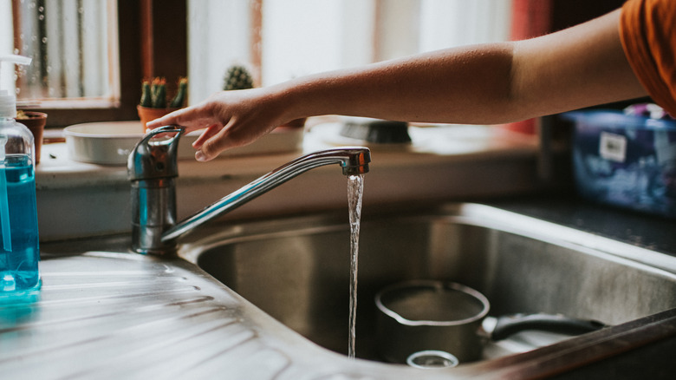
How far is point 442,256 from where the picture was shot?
125cm

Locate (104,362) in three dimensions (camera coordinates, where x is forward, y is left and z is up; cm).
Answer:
(62, 23, -17)

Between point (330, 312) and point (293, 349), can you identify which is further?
point (330, 312)

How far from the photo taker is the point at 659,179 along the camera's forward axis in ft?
3.88

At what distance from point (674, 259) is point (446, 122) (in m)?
0.46

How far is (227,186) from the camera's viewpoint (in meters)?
1.09

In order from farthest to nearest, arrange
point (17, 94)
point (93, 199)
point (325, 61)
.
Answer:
1. point (325, 61)
2. point (17, 94)
3. point (93, 199)

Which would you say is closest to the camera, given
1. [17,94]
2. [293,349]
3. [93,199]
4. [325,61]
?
[293,349]

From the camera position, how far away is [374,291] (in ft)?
3.97

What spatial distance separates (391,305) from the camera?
44.8 inches

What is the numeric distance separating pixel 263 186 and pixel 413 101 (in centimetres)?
22

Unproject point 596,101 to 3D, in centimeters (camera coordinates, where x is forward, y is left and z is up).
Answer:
(71, -29, 10)

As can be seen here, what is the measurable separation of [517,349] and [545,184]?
0.48 metres

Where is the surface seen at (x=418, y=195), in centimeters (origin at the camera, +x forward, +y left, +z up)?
(130, -17, -1)

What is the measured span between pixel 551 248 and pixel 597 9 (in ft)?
2.58

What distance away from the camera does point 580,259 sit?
107 centimetres

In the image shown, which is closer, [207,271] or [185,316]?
[185,316]

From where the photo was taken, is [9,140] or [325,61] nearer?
[9,140]

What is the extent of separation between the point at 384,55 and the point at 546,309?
0.78 meters

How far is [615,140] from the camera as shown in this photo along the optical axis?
1.24 m

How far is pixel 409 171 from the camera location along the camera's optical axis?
1.28 metres

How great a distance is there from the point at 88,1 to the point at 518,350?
103 cm

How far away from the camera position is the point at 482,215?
4.07ft
